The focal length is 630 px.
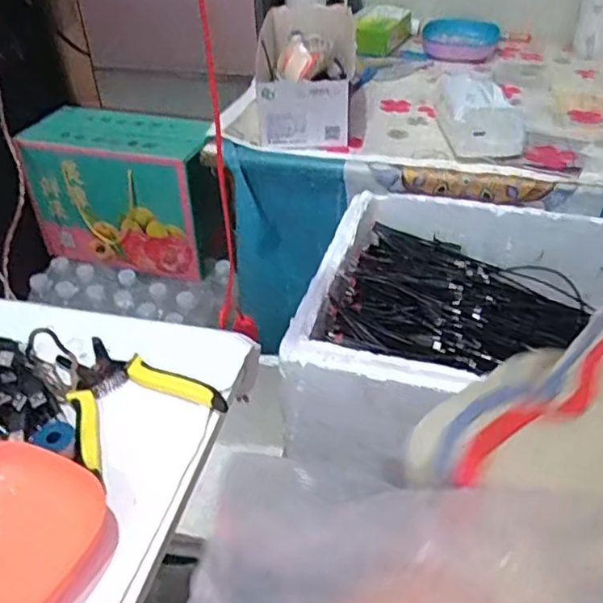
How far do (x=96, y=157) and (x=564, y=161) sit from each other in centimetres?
69.6

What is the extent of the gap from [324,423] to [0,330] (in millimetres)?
322

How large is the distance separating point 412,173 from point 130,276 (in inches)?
22.95

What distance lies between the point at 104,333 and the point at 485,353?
1.223ft

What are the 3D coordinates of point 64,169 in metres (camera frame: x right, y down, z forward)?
(-0.393, -0.218, 1.051)

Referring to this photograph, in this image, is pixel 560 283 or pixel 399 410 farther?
pixel 560 283

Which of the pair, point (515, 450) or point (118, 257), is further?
point (118, 257)

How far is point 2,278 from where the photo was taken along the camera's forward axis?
3.307 ft

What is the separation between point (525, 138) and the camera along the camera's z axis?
31.75 inches

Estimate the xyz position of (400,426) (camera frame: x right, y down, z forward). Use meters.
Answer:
(0.095, 0.120, 0.603)

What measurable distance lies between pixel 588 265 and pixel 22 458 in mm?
679

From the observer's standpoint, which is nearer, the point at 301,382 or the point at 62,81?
the point at 301,382

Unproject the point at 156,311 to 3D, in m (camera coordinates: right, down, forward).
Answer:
(-0.245, 0.018, 1.064)

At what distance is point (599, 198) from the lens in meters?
0.75

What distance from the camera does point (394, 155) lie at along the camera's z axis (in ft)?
2.70

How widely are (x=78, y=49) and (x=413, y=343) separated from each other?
0.84 metres

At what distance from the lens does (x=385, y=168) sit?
79.7 cm

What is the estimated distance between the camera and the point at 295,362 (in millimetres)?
590

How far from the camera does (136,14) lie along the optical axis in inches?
38.51

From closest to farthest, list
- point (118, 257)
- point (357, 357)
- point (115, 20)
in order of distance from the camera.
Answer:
point (357, 357) → point (115, 20) → point (118, 257)

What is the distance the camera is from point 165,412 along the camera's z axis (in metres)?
0.51

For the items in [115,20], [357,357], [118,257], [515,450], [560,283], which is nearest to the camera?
[515,450]

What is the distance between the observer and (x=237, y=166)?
0.84 meters
